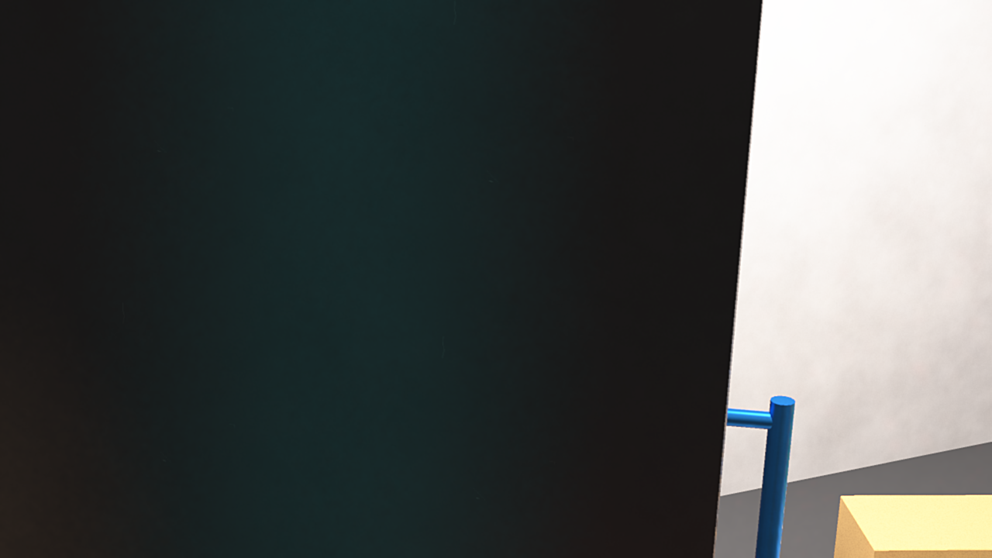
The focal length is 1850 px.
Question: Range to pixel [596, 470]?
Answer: 0.6 meters

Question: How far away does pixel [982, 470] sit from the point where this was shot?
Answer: 1.6 meters

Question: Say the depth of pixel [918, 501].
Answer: 1.4 meters

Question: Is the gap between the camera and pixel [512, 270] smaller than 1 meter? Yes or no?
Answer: Yes

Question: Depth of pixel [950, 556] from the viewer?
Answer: 1.3 meters

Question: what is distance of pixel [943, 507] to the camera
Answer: 1.4 meters

